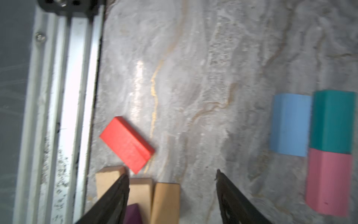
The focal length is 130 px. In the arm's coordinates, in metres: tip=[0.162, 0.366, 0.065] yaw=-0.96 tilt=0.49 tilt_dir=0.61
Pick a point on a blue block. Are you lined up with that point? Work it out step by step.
Blue block: at (289, 123)
Spot straight below the gripper: (174, 155)
Offset right in the picture: about 0.122 m
Offset up in the picture: about 0.038 m
Picture right, in the arm's axes = (cos(yaw), sin(yaw)) = (cos(-0.96), sin(-0.96)) = (0.574, -0.819)
Picture up, in the arm's axes = (-sin(yaw), cos(yaw)) = (0.819, 0.574)
Move = offset right * picture right + offset up * picture up = 0.122 * (0.574, -0.819) + 0.038 * (0.819, 0.574) = (0.101, -0.078) m
New position = tip + move = (0.162, 0.366) + (0.101, -0.078) = (0.263, 0.288) m
Distance to move = sqrt(0.101^2 + (-0.078)^2) = 0.128 m
Lined up (within 0.02 m)? 0.128 >= 0.02, so no
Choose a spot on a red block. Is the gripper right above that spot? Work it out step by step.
Red block: at (126, 143)
Spot straight below the gripper: (174, 155)
Offset right in the picture: about -0.053 m
Offset up in the picture: about 0.016 m
Picture right, in the arm's axes = (cos(yaw), sin(yaw)) = (cos(-0.96), sin(-0.96)) = (0.574, -0.819)
Picture up, in the arm's axes = (-sin(yaw), cos(yaw)) = (0.819, 0.574)
Move = offset right * picture right + offset up * picture up = -0.053 * (0.574, -0.819) + 0.016 * (0.819, 0.574) = (-0.017, 0.053) m
New position = tip + move = (0.162, 0.366) + (-0.017, 0.053) = (0.145, 0.419) m
Distance to move = sqrt((-0.017)^2 + 0.053^2) = 0.056 m
Lined up (within 0.02 m)? 0.056 >= 0.02, so no
